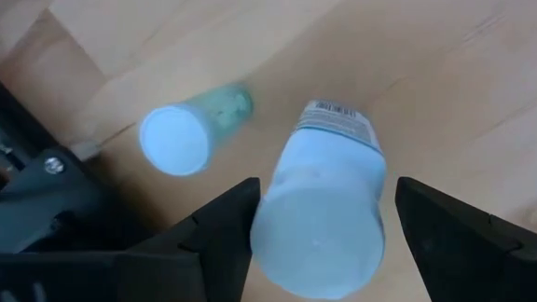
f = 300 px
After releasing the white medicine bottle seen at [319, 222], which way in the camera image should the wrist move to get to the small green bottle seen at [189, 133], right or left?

left

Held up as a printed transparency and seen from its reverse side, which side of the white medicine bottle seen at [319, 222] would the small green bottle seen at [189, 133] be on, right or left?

right

